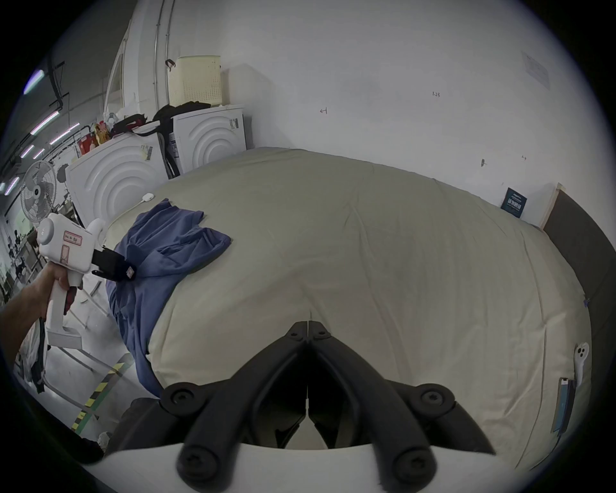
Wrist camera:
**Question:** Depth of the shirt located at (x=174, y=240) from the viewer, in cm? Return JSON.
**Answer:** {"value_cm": 34.4}

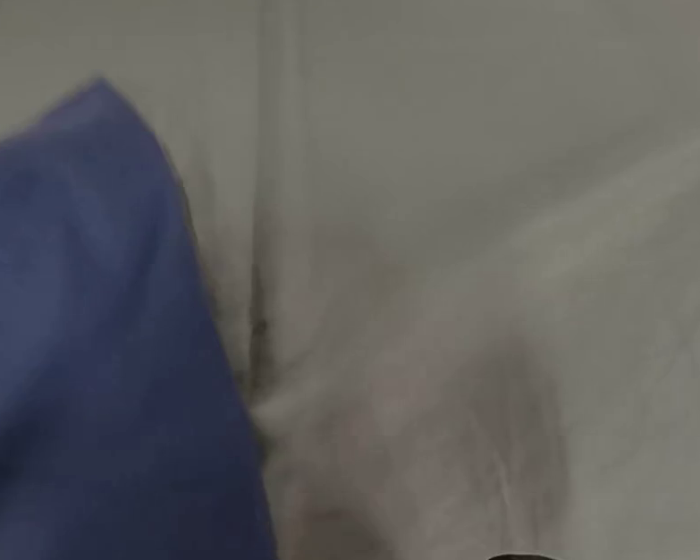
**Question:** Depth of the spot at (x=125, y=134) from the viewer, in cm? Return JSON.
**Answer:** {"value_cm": 15.1}

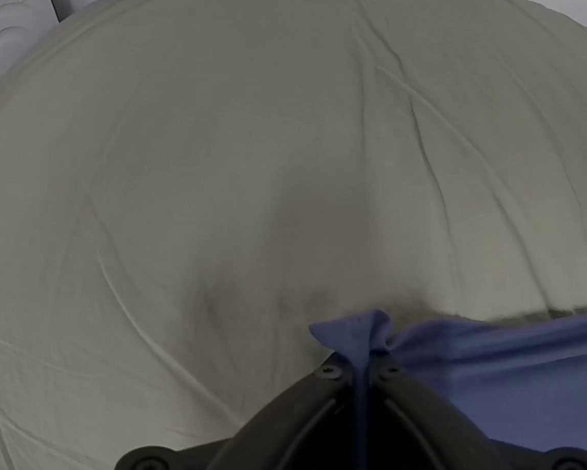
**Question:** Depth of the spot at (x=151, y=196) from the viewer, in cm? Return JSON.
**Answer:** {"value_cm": 16.2}

